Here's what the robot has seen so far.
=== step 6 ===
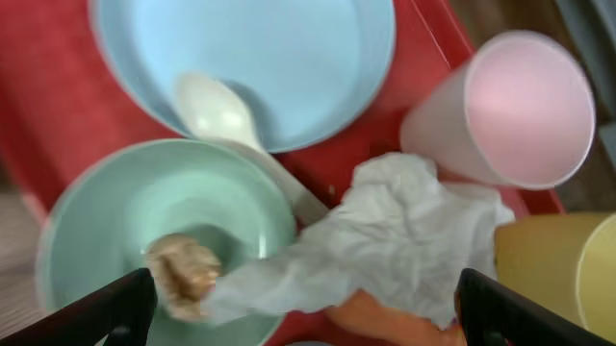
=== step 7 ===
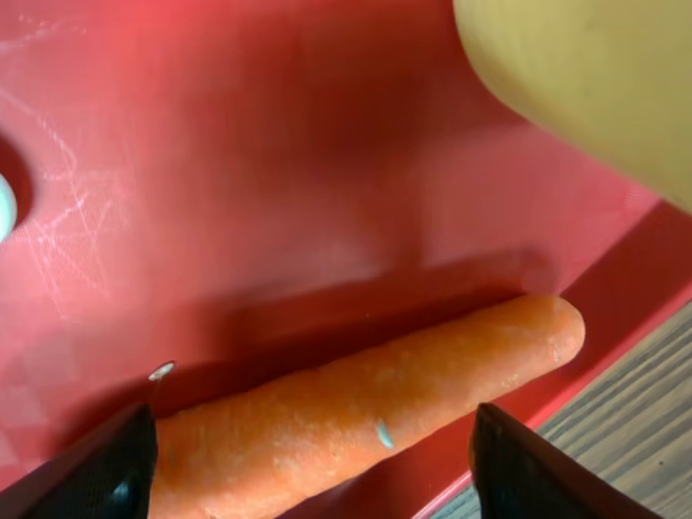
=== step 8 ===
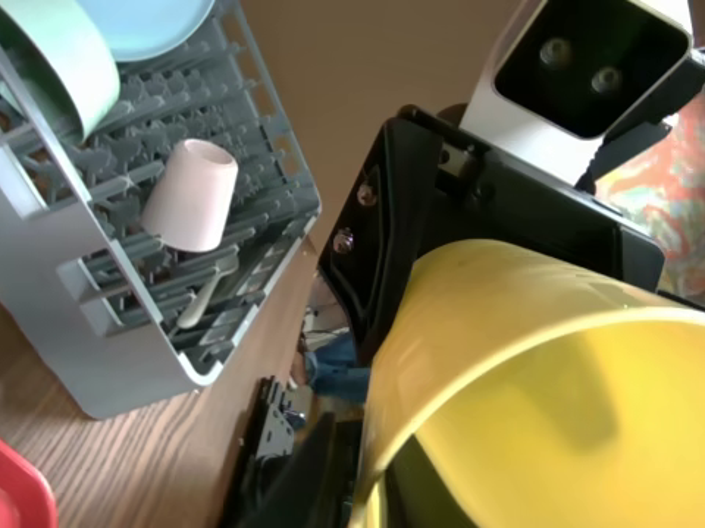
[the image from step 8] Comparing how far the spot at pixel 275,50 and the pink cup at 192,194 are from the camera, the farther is the spot at pixel 275,50.
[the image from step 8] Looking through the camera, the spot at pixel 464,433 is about 12.6 centimetres away.
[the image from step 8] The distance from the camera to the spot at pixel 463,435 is 12.5 centimetres.
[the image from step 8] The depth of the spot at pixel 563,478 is 11.5 centimetres.
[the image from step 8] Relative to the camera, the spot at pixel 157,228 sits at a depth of 42.3 centimetres.
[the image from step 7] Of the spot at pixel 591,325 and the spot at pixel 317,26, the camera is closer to the spot at pixel 317,26.
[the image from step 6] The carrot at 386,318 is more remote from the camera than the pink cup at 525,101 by 2.5 centimetres.
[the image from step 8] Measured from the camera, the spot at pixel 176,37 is 41.0 centimetres away.
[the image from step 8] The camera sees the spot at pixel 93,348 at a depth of 35.0 centimetres.
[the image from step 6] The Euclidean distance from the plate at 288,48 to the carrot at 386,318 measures 18.7 centimetres.
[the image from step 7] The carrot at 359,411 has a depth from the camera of 10.1 centimetres.
